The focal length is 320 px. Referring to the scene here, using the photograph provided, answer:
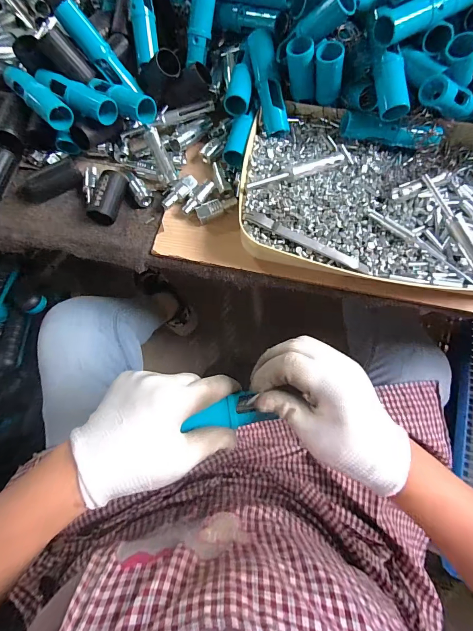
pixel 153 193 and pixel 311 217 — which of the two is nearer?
pixel 311 217

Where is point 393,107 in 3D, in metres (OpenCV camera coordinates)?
(0.170, -0.226, 0.320)

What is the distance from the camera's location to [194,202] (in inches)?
14.95

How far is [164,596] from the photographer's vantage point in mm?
217

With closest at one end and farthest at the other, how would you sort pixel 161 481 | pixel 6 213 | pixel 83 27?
pixel 161 481, pixel 83 27, pixel 6 213

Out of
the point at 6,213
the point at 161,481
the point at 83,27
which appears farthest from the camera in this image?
the point at 6,213

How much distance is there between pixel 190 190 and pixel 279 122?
0.14 meters

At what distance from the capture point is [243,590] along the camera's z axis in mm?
216

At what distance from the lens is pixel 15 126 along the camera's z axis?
14.33 inches

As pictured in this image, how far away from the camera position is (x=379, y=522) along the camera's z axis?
415mm

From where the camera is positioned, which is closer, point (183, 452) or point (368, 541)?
point (183, 452)

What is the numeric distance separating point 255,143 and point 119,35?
0.24 metres

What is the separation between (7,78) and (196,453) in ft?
1.58

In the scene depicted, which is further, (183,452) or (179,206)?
(179,206)

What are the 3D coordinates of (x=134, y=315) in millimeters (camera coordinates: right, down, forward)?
(-200, -7, 639)

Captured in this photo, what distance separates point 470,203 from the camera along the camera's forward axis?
1.161ft

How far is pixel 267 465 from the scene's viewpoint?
1.479ft

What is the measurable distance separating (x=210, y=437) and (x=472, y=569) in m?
0.22

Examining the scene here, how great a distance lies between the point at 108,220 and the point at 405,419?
47.0 cm

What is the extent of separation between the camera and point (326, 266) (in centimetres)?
33.6

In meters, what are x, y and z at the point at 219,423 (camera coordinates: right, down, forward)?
(-0.014, 0.090, 0.294)

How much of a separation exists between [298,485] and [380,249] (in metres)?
0.29

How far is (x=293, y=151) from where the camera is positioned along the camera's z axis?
1.237 ft
